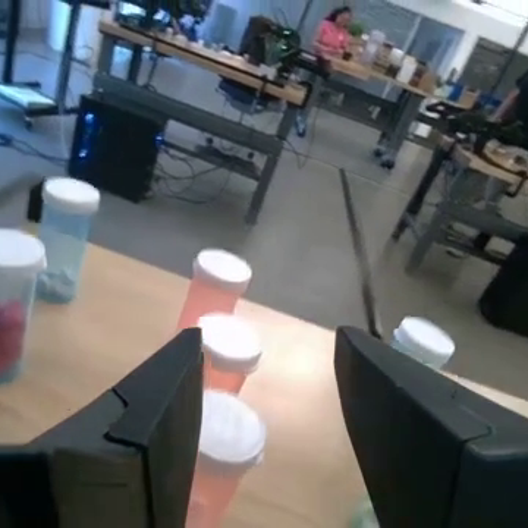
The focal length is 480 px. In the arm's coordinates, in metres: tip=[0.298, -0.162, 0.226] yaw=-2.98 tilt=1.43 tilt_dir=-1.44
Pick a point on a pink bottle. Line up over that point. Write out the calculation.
Pink bottle: at (220, 277)
Spot straight below the gripper: (229, 459)
Error right in the picture: about -0.005 m
Error up in the picture: about 0.094 m
Picture right, in the arm's axes = (cos(yaw), sin(yaw)) = (cos(-2.98), sin(-2.98)) = (-0.987, -0.161)
Picture up, in the arm's axes = (-sin(yaw), cos(yaw)) = (0.161, -0.987)
Move = error right * picture right + error up * picture up = -0.005 * (-0.987, -0.161) + 0.094 * (0.161, -0.987) = (0.020, -0.092) m
New position = tip + move = (0.298, -0.162) + (0.020, -0.092) = (0.318, -0.254) m
Distance to move = sqrt(0.020^2 + (-0.092)^2) = 0.094 m
Lined up before the move (within 0.02 m)? 0.094 >= 0.02, so no
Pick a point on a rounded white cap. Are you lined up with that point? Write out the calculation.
Rounded white cap: at (71, 195)
Spot straight below the gripper: (229, 459)
Error right in the picture: about -0.082 m
Error up in the picture: about 0.130 m
Picture right, in the arm's axes = (cos(yaw), sin(yaw)) = (cos(-2.98), sin(-2.98)) = (-0.987, -0.161)
Picture up, in the arm's axes = (-sin(yaw), cos(yaw)) = (0.161, -0.987)
Move = error right * picture right + error up * picture up = -0.082 * (-0.987, -0.161) + 0.130 * (0.161, -0.987) = (0.102, -0.115) m
New position = tip + move = (0.298, -0.162) + (0.102, -0.115) = (0.400, -0.277) m
Distance to move = sqrt(0.102^2 + (-0.115)^2) = 0.154 m
Lined up (within 0.02 m)? 0.154 >= 0.02, so no
